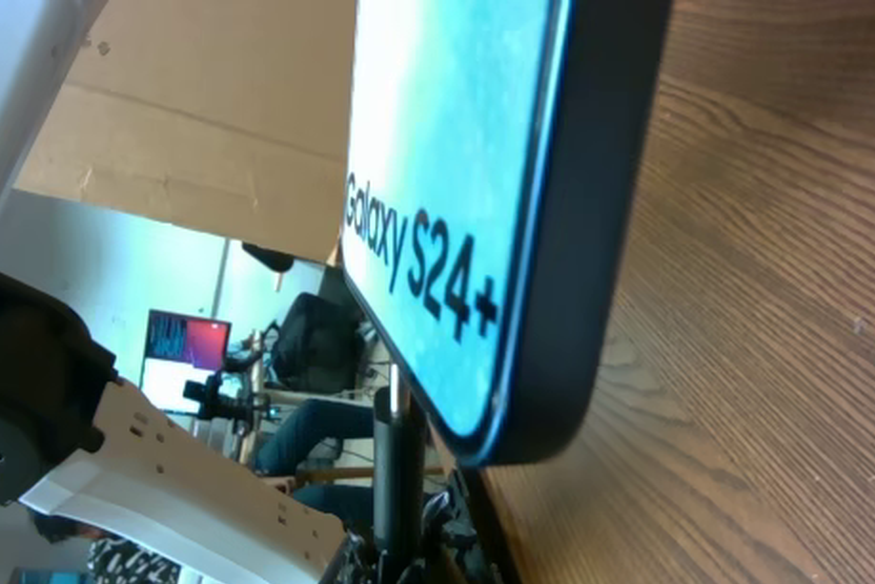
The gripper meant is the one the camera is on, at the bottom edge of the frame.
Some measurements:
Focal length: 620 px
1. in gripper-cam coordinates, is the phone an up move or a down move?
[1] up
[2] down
1
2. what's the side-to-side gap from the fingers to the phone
right by 7 millimeters
